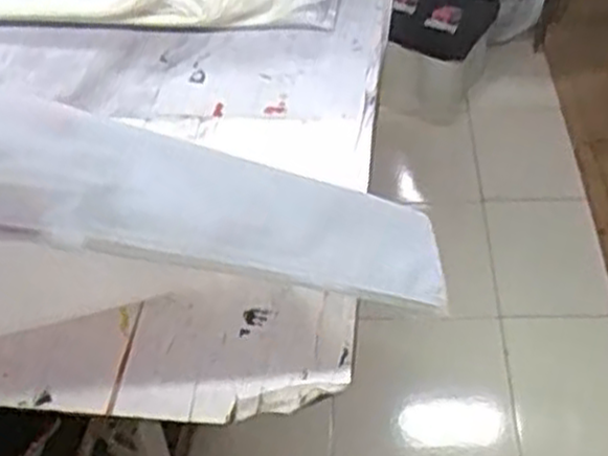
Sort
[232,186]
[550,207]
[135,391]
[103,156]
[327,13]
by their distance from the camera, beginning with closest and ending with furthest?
1. [103,156]
2. [232,186]
3. [135,391]
4. [327,13]
5. [550,207]

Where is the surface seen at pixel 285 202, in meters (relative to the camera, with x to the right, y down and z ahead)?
(-0.009, -0.012, 0.390)

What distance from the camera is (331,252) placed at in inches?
15.16

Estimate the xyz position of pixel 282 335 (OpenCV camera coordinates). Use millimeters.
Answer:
(-14, 66, 514)

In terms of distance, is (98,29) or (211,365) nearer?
(211,365)

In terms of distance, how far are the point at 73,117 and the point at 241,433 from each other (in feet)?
3.31

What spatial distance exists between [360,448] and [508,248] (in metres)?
0.48

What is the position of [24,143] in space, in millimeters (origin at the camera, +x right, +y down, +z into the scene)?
(-108, -33, 323)

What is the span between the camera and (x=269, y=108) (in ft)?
2.16

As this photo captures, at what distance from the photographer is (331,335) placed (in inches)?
20.07

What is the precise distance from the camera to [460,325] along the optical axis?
143.5 centimetres

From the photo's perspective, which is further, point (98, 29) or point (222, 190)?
point (98, 29)

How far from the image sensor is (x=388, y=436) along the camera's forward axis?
1.54m

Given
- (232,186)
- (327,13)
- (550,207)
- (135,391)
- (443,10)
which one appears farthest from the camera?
(443,10)

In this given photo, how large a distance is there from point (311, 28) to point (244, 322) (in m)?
0.31

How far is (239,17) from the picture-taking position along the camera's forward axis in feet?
2.31

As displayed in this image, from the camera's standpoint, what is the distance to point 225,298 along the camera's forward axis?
52.8 centimetres

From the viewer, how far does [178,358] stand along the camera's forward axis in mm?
502

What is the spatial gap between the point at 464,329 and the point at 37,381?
1036 mm

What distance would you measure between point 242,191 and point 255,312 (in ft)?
0.53

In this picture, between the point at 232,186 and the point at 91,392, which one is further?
the point at 91,392

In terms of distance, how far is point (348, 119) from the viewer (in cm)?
65.0

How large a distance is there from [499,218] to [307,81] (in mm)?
1066
